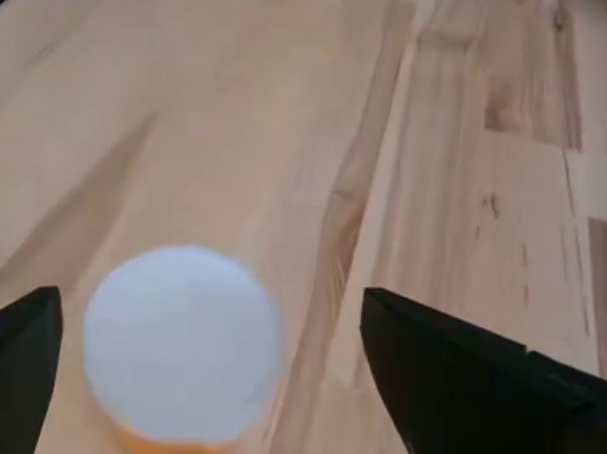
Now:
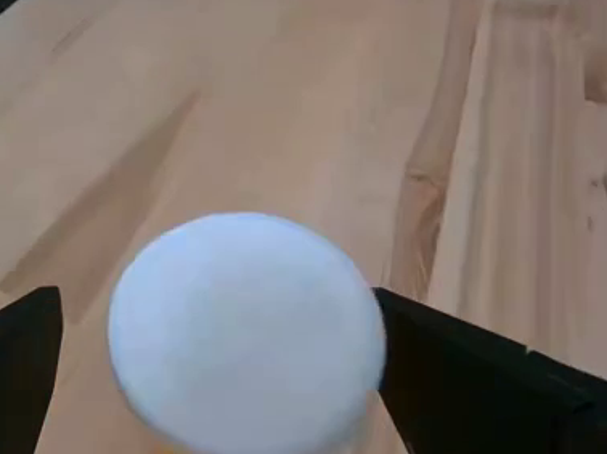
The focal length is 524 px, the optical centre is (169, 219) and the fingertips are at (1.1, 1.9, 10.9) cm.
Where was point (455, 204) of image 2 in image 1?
[371, 218]
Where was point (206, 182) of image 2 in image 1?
[163, 196]
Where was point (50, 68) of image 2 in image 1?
[26, 81]
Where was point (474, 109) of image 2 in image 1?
[393, 134]
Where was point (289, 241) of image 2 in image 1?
[225, 269]
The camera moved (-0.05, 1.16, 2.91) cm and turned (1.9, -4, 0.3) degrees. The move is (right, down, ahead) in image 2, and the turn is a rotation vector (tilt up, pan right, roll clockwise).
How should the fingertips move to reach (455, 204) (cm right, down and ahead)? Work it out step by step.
Same point in image 1: (371, 218)
Lens distortion: small
With the camera's turn undone = (371, 218) rotated by (-1.9, 4, -0.3) degrees = (414, 234)
Shift in x = 414 − 455 = -41 px
Pixels from centre = 414 − 169 = 245 px
Depth = (focal length × move right − pixels from centre × move ahead) / shift = (524 × (-0.05) − 245 × 2.91) / (-41) = (-26.2 − 712.95) / (-41) = -739.15 / (-41) = 18.0 cm
Right of the camera = (x − centre x) × depth / focal length = (455 − 169) × 18.0 / 524 = 9.8 cm
Down from the camera = (y − centre y) × depth / focal length = (204 − 219) × 18.0 / 524 = -0.5 cm
From the fingertips = (right, down, depth) − fingertips = (9.8, -0.5, 18.0) − (1.1, 1.9, 10.9) = (8.7, -2.4, 7.1) cm
Between the fingers? no
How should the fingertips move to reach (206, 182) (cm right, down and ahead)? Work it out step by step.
Same point in image 1: (163, 196)
Lens distortion: small
With the camera's turn undone = (163, 196) rotated by (-1.9, 4, -0.3) degrees = (200, 213)
Shift in y = 213 − 182 = 31 px
Pixels from centre = 213 − 219 = -6 px
Depth = (focal length × move down − pixels from centre × move ahead) / shift = (524 × 1.16 − (-6) × 2.91) / 31 = (607.84 − (-17.46)) / 31 = 625.3 / 31 = 20.2 cm
Right of the camera = (x − centre x) × depth / focal length = (206 − 169) × 20.2 / 524 = 1.4 cm
Down from the camera = (y − centre y) × depth / focal length = (182 − 219) × 20.2 / 524 = -1.4 cm
From the fingertips = (right, down, depth) − fingertips = (1.4, -1.4, 20.2) − (1.1, 1.9, 10.9) = (0.3, -3.3, 9.3) cm
Between the fingers? no
